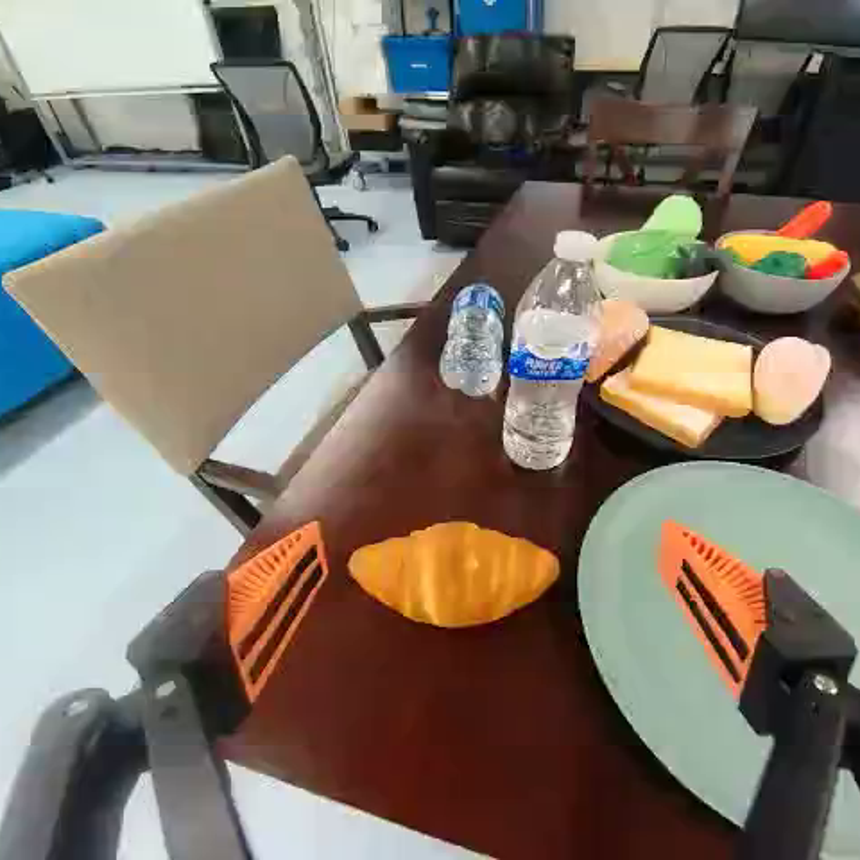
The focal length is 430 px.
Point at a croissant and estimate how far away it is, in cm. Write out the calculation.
Location: (452, 574)
Edges: (352, 574), (558, 574)
Apparent span = 558 - 352 = 206 px
Physical span ≈ 13.9 cm
Depth = focal length * physical span / apparent span = 430 * 13.9 / 206 = 29.0 cm
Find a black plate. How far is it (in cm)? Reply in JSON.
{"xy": [748, 438], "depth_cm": 40.4}
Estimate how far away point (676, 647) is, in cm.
26.7
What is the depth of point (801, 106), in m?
2.451
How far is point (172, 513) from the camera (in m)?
1.202
